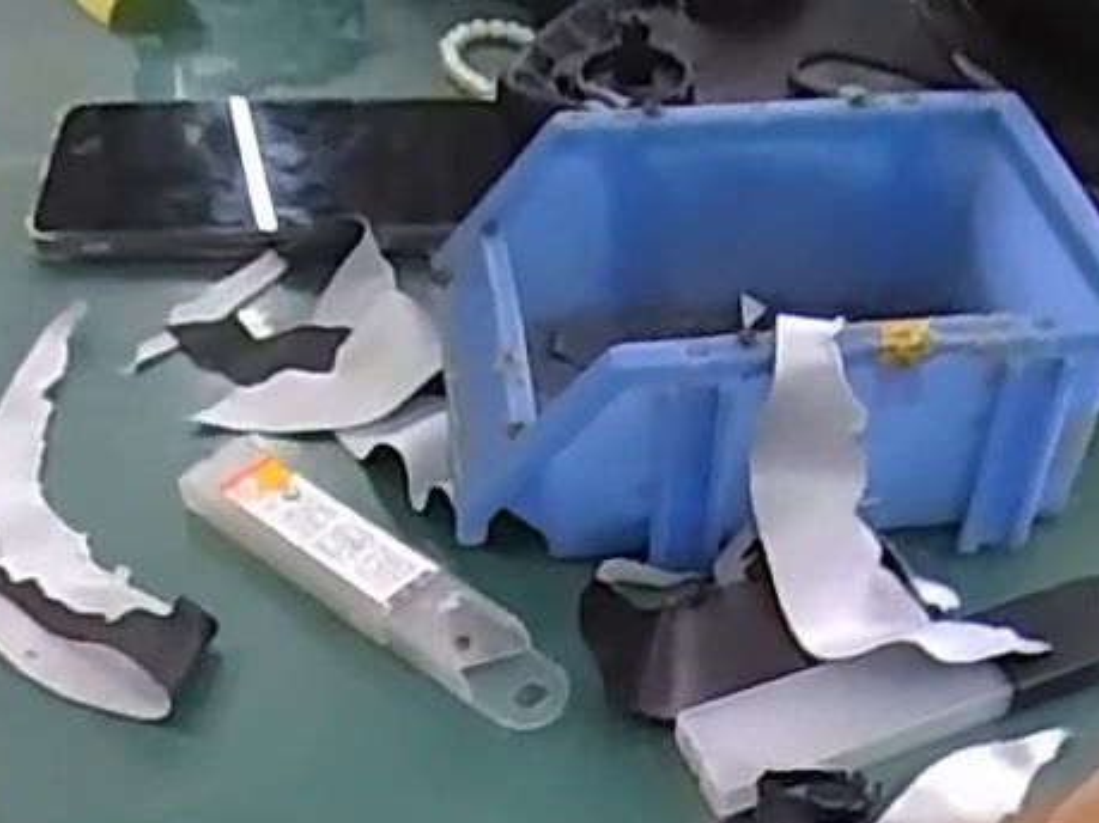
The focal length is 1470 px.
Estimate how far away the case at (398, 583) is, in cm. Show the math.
Opposite edges: (196, 462), (561, 713)
Physical size ≈ 11.8 cm
Size in pixels = √((561 - 196)² + (713 - 462)²) = 443 px
Distance from the camera = focal length · physical size / size in pixels = 1470 · 11.8 / 443 = 39.2 cm
